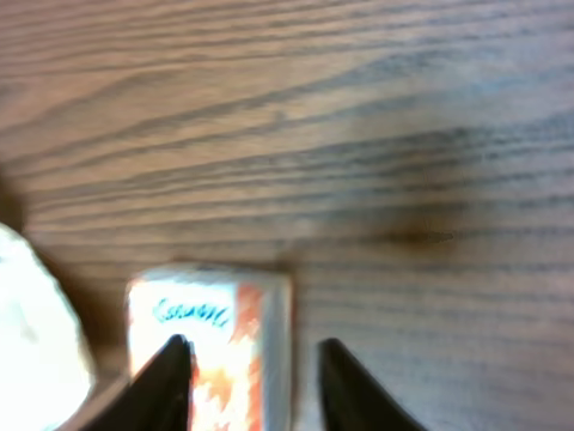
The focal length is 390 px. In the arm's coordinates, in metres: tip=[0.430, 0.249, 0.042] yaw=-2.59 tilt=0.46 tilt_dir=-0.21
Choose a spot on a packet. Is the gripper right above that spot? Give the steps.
Packet: pixel (219, 304)
Spot straight below the gripper: (311, 296)
Error right in the picture ≈ -0.021 m
Error up in the picture ≈ 0.005 m (as if seen from straight overhead; perspective puts the point's pixel below the landing spot)
Picture right, in the arm's axes = (cos(yaw), sin(yaw)) = (cos(-2.59), sin(-2.59)) = (-0.852, -0.524)
Picture up, in the arm's axes = (-sin(yaw), cos(yaw)) = (0.524, -0.852)
Move = error right × picture right + error up × picture up = -0.021 × (-0.852, -0.524) + 0.005 × (0.524, -0.852) = (0.021, 0.007) m
Target = tip + move = (0.430, 0.249) + (0.021, 0.007) = (0.451, 0.256) m
Distance to move = √(0.021² + 0.007²) = 0.022 m
Lined up (within 0.02 m)? 0.022 ≥ 0.02, so no
